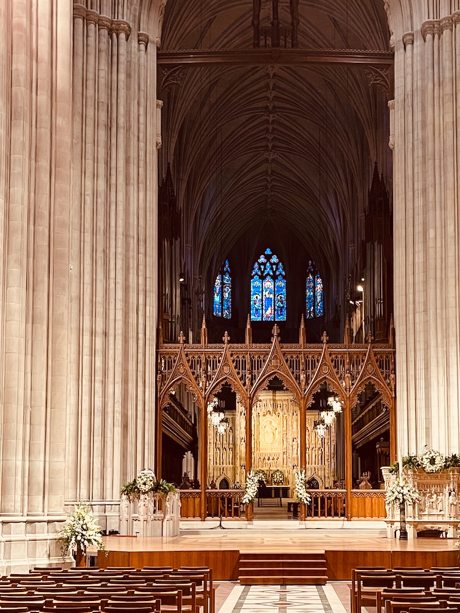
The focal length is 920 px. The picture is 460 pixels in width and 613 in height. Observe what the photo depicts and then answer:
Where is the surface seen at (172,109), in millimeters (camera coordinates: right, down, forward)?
(-2227, -7652, 37273)

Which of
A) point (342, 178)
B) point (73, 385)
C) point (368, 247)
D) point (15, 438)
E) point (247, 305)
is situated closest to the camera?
point (15, 438)

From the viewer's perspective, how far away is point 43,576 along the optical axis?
11.1m

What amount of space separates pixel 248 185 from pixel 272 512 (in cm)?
2242

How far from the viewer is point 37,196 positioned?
1685 cm

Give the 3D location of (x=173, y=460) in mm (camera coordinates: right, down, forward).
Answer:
(-2292, 6265, 37178)

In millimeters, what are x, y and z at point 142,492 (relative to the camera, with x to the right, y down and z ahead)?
(-2065, 4383, 21547)

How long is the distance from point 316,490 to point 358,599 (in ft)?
52.8

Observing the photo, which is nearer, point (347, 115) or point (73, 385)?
point (73, 385)

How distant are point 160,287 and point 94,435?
431 inches

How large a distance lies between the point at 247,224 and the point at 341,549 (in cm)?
4034

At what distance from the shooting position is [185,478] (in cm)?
3362

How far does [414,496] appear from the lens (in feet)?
63.4

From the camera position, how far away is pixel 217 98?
4117cm

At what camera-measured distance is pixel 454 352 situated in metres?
23.4

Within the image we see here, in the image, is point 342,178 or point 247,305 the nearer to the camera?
point 342,178

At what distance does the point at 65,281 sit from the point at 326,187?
3209 centimetres

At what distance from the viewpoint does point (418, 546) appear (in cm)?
1684

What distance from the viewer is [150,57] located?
1074 inches

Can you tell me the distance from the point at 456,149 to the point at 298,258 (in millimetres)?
32515

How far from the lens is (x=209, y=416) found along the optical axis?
111ft

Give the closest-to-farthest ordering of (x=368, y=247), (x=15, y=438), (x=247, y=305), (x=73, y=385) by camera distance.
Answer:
(x=15, y=438) → (x=73, y=385) → (x=368, y=247) → (x=247, y=305)

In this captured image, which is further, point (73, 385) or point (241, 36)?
point (241, 36)
